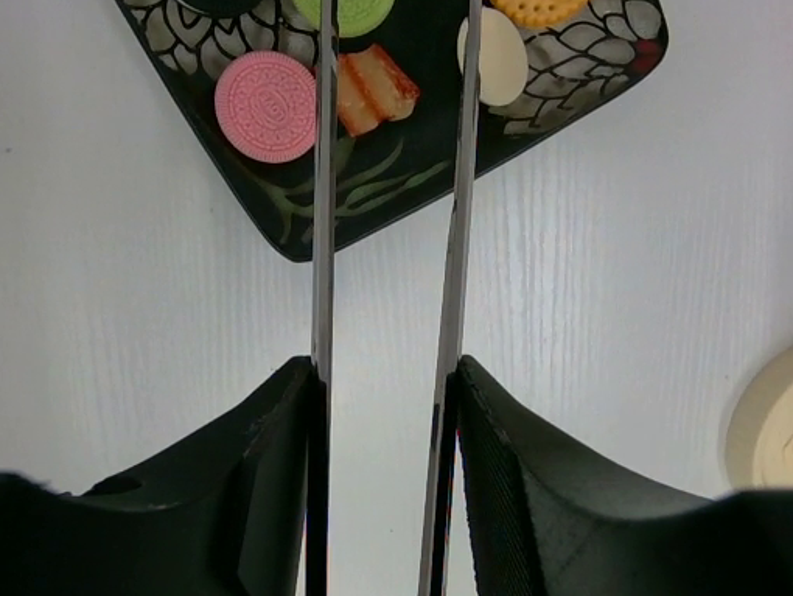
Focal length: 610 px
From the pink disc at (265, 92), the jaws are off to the right as seen in the photo.
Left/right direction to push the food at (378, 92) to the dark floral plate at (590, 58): right.
